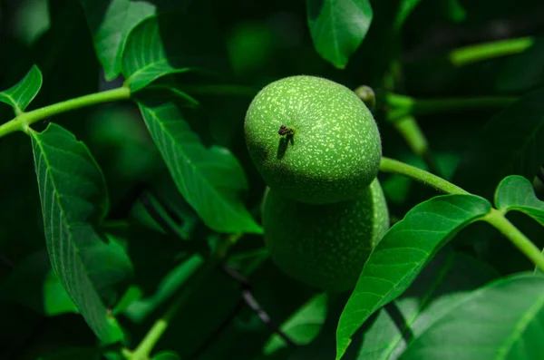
Q1. How far from the camera would you say the green leaf at pixel (72, 219) is?
A1. 33.5 centimeters.

Q2. Give the depth of the surface at (134, 253) relative to the camera.
A2. 38.7 centimeters.

Q3. If I'm looking through this camera, how far away is the green walnut at pixel (313, 139)?
A3. 31.7 centimeters.

Q4. The thin stalk at pixel (420, 176) is how far from the camera?
A4. 32.7 centimeters.

Q5. Estimate the distance between the camera and the surface at (392, 246).
A5. 29.3 centimeters.

Q6. The surface at (379, 286) is how far from the camera?
A6. 28.8 centimeters.

